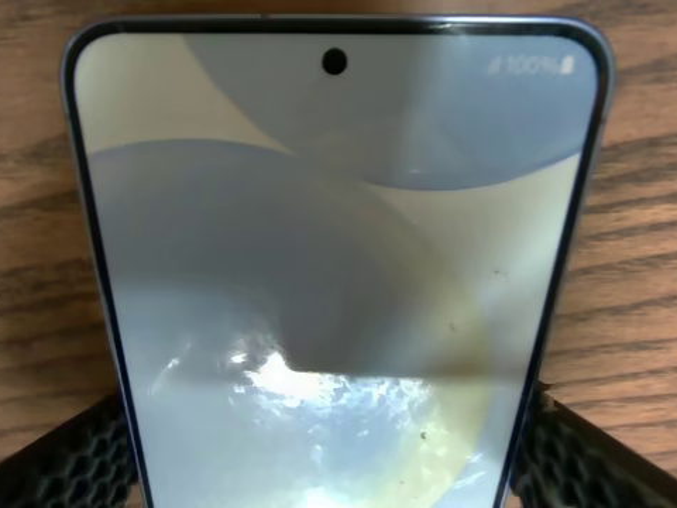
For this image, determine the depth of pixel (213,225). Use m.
The depth is 0.070 m.
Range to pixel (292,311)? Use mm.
I'd say 77 mm.
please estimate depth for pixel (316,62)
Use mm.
62 mm from the camera.
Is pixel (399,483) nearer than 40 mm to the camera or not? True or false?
False
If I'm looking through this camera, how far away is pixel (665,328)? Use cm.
Estimated at 9.2 cm.
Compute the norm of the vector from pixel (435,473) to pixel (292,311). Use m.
I'd say 0.046 m.
